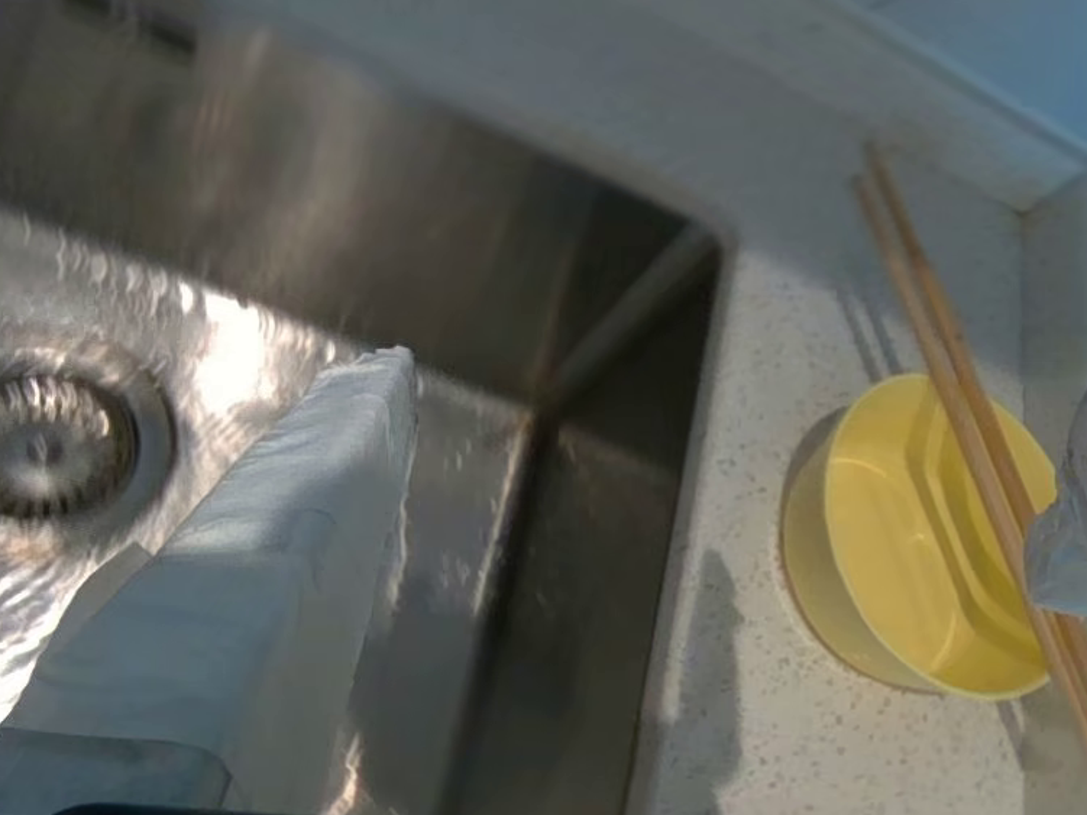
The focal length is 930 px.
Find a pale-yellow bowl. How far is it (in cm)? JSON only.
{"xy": [899, 575], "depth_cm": 34.3}
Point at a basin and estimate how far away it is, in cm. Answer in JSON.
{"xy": [75, 180], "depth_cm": 42.0}
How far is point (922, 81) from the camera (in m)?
0.408
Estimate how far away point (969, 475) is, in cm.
35.7
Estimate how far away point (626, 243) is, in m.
0.396
